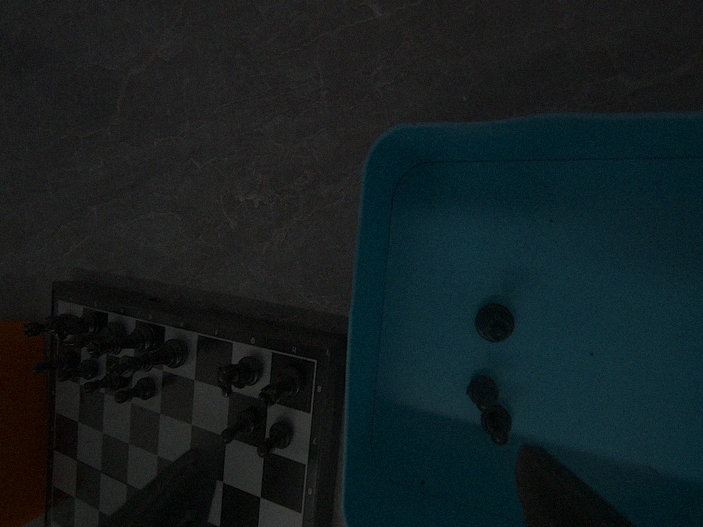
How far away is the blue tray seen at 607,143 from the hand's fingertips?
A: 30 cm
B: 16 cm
B: 16 cm

